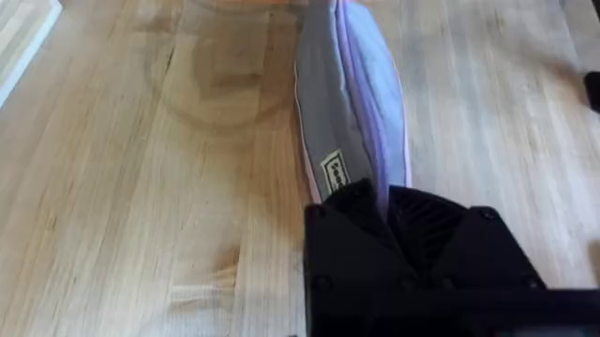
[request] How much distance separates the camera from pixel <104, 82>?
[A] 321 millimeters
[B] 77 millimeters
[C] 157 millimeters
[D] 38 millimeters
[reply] A
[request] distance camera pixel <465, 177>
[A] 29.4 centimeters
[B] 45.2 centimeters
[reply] A
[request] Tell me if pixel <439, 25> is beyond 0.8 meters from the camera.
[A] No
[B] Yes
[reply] A
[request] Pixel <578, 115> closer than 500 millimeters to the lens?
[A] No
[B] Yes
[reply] B
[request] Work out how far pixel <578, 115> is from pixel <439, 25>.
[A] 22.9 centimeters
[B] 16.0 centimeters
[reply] B
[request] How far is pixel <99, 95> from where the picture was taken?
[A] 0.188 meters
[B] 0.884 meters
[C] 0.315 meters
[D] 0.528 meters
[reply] C
